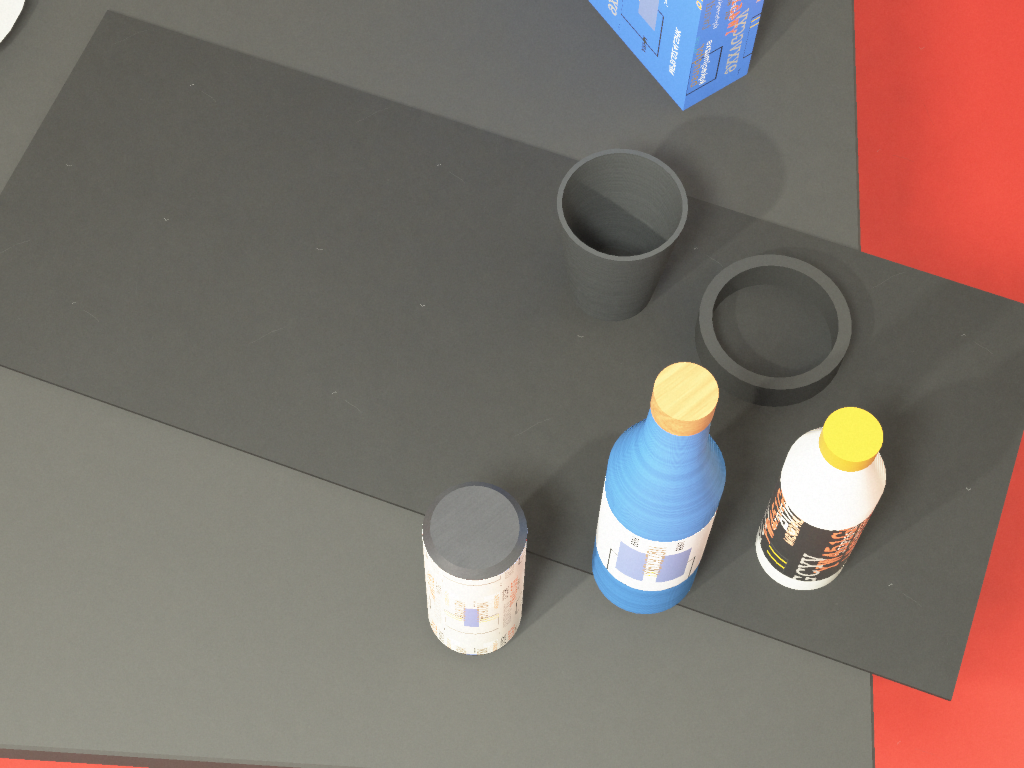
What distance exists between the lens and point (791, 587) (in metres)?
1.029

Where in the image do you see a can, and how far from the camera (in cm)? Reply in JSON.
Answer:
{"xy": [474, 566], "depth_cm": 89.4}

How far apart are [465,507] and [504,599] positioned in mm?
62

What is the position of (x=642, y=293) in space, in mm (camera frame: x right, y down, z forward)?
(78, -54, 1072)

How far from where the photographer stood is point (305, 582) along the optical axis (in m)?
1.030

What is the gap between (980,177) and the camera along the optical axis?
188.4cm

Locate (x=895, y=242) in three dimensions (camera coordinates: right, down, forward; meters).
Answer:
(0.394, -0.145, 1.848)

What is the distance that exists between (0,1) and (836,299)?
57.9 cm

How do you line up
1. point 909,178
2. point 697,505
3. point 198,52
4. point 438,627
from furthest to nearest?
point 909,178 → point 198,52 → point 438,627 → point 697,505

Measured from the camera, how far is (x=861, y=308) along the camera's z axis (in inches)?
43.73

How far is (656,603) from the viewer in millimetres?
1007

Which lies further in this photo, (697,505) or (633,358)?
(633,358)

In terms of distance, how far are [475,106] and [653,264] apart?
0.210 meters

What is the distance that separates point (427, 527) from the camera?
2.966 feet

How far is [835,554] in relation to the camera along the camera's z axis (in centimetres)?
98.1

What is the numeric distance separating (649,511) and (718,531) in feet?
0.531

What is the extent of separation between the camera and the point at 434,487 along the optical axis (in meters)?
1.054

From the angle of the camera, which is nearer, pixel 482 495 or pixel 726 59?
pixel 482 495
